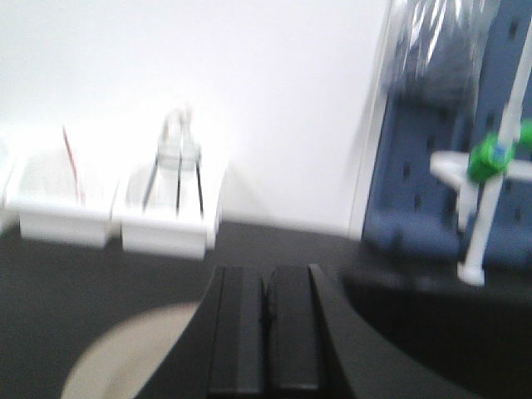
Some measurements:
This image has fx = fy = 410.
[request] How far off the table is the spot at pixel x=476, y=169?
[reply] 21.2 centimeters
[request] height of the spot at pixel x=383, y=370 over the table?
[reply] 23.7 centimeters
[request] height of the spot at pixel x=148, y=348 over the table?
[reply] 3.9 centimeters
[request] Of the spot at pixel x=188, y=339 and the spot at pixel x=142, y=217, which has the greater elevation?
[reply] the spot at pixel x=188, y=339
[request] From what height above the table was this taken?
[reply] 28.1 centimeters
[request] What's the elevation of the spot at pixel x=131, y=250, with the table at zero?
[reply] 0.0 centimeters
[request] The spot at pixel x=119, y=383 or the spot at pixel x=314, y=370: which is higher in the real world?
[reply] the spot at pixel x=314, y=370
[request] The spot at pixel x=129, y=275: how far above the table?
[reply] 0.0 centimeters
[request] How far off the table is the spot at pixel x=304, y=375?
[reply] 23.1 centimeters
